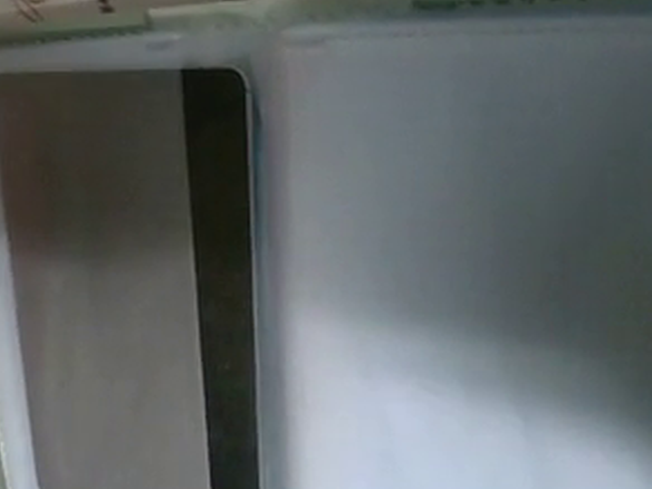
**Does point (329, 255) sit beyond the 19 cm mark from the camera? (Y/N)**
N.

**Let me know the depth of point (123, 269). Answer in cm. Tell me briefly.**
I'd estimate 15.0 cm.

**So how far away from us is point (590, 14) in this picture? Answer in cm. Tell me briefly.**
It's roughly 10.9 cm from the lens.

